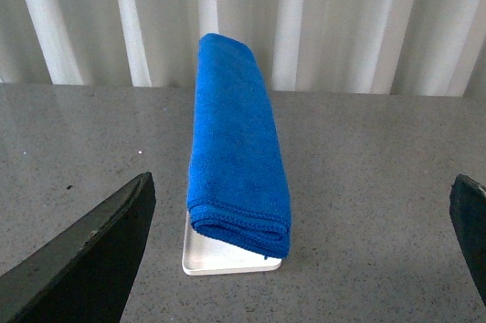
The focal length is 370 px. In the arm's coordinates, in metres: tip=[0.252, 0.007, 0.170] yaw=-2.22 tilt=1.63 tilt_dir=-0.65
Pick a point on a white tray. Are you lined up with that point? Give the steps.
White tray: at (220, 257)
Spot straight below the gripper: below the image
Offset right in the image ≈ -0.048 m
Offset up in the image ≈ 0.201 m
Image right, in the arm's axes = (cos(yaw), sin(yaw)) = (cos(-2.22), sin(-2.22)) = (-0.605, -0.797)
Image up, in the arm's axes = (-sin(yaw), cos(yaw)) = (0.797, -0.605)
Move = offset right × image right + offset up × image up = -0.048 × (-0.605, -0.797) + 0.201 × (0.797, -0.605) = (0.189, -0.083) m
New position = tip + move = (0.252, 0.007) + (0.189, -0.083) = (0.441, -0.076) m
Distance to move = √(0.189² + (-0.083)²) = 0.206 m
Lined up (within 0.02 m)? 0.206 ≥ 0.02, so no
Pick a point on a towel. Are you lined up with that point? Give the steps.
Towel: at (238, 152)
Spot straight below the gripper: below the image
Offset right in the image ≈ -0.029 m
Offset up in the image ≈ 0.205 m
Image right, in the arm's axes = (cos(yaw), sin(yaw)) = (cos(-2.22), sin(-2.22)) = (-0.605, -0.797)
Image up, in the arm's axes = (-sin(yaw), cos(yaw)) = (0.797, -0.605)
Move = offset right × image right + offset up × image up = -0.029 × (-0.605, -0.797) + 0.205 × (0.797, -0.605) = (0.181, -0.101) m
New position = tip + move = (0.252, 0.007) + (0.181, -0.101) = (0.433, -0.094) m
Distance to move = √(0.181² + (-0.101)²) = 0.207 m
Lined up (within 0.02 m)? 0.207 ≥ 0.02, so no
